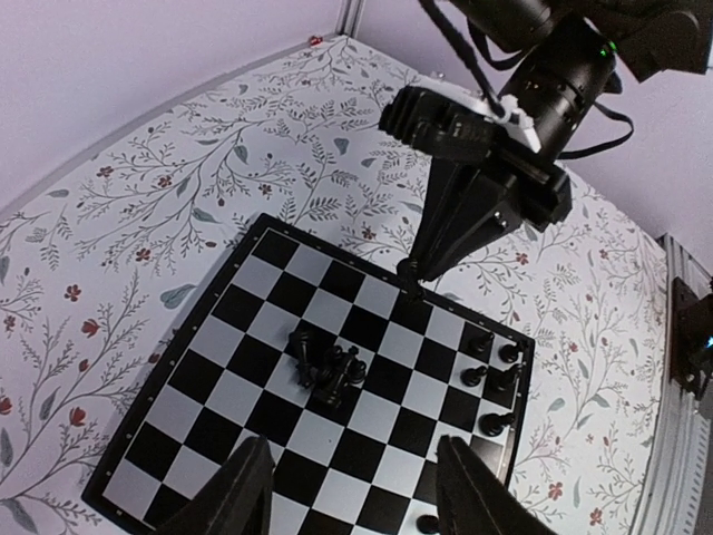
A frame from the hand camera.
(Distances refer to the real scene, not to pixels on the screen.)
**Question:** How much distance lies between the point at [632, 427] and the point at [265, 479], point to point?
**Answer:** Looks like 41.8 cm.

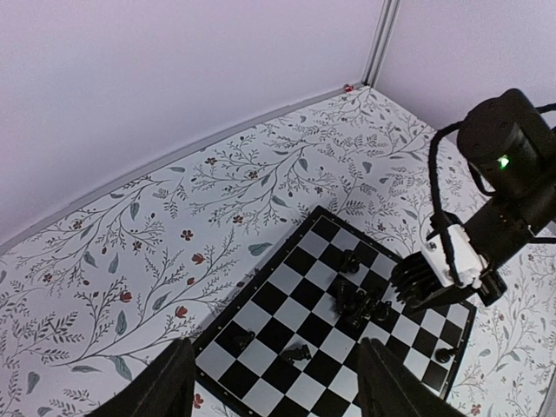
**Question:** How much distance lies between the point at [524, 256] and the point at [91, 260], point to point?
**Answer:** Looks like 72.7 cm.

